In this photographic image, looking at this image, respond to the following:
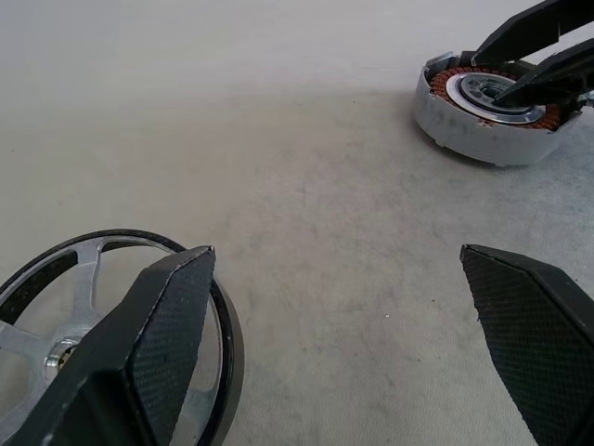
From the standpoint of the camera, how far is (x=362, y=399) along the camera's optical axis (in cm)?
9.5

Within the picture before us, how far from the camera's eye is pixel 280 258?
12.6cm

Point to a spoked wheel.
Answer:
(56, 312)

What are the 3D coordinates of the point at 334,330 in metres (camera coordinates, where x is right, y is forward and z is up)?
(0.011, 0.110, -0.032)

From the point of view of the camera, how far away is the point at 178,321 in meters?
0.071

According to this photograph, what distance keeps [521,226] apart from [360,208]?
2.40 inches

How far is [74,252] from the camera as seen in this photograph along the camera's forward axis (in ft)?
0.318

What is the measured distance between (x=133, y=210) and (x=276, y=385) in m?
0.082

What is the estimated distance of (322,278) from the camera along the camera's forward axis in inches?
4.81

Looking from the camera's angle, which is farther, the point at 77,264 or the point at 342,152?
the point at 342,152

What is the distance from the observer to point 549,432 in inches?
2.40

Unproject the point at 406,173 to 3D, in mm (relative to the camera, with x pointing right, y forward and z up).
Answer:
(47, 157, 23)

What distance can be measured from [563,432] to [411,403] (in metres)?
0.041

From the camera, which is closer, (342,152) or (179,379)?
(179,379)

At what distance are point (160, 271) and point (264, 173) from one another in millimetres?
89

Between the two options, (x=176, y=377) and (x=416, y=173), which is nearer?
(x=176, y=377)

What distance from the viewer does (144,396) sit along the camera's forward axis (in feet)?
0.190

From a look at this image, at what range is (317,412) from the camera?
3.66 inches
